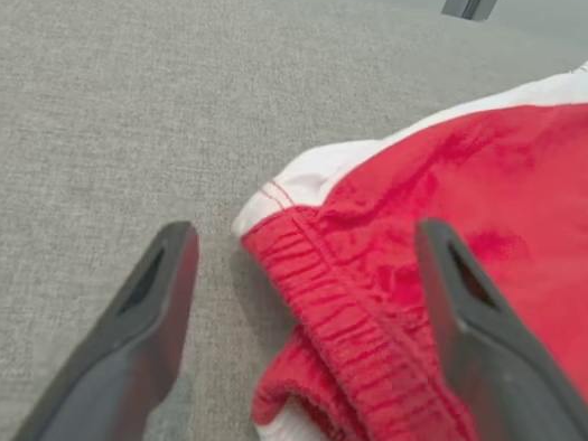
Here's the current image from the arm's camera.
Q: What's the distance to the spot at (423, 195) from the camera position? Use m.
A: 0.169
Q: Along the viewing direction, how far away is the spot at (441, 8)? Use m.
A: 0.622
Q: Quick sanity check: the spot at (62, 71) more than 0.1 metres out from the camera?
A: yes
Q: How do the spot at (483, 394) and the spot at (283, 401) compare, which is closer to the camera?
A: spot at (483, 394)
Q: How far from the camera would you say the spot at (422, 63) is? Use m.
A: 0.285
